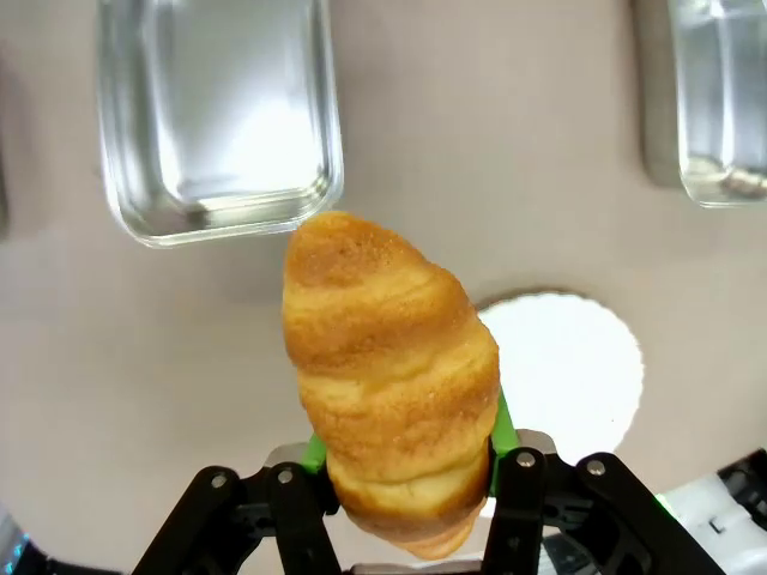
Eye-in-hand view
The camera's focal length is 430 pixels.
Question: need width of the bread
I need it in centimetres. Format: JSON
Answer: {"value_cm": 5.1}

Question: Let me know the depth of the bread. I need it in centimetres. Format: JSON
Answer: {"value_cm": 9.6}

